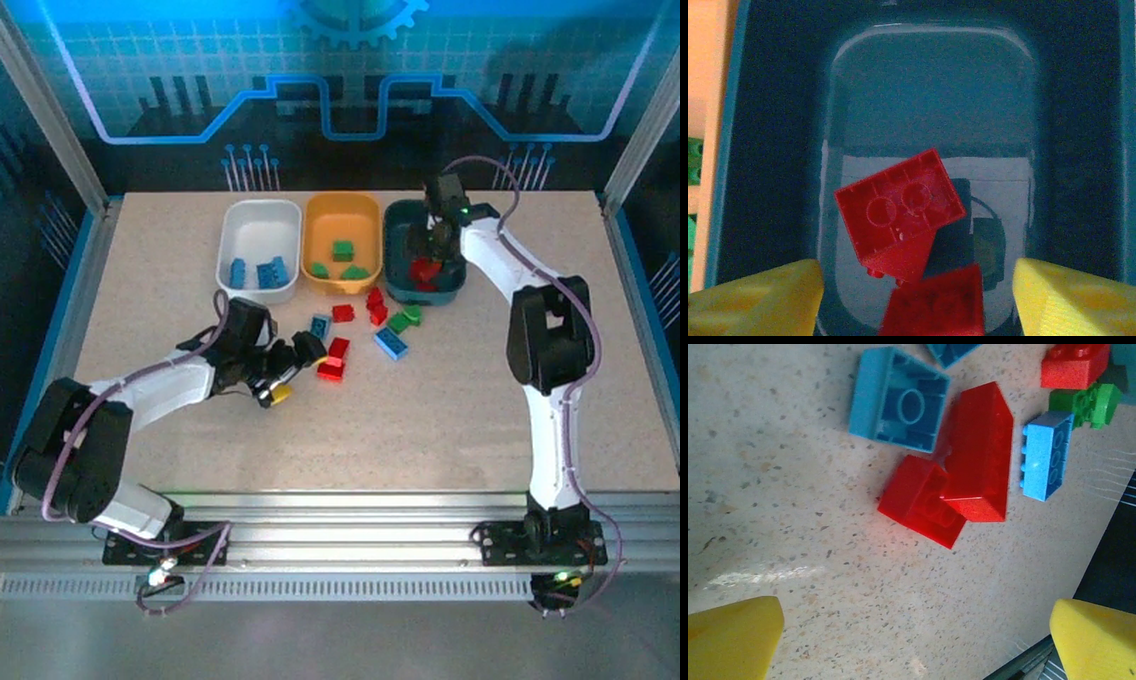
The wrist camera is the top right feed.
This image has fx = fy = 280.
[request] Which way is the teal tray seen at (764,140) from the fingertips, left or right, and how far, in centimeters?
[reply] left: 8 centimeters
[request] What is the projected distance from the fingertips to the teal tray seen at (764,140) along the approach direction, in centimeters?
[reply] about 6 centimeters
